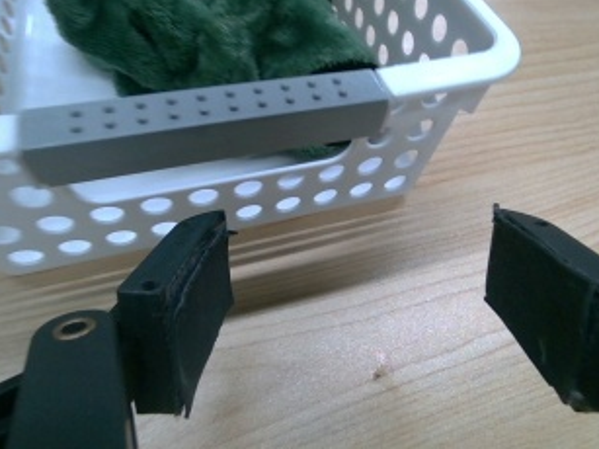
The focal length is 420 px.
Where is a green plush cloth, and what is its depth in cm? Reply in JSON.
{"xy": [182, 34], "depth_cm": 13.8}
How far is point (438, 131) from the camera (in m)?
0.14
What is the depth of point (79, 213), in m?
0.12
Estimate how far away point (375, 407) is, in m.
0.13
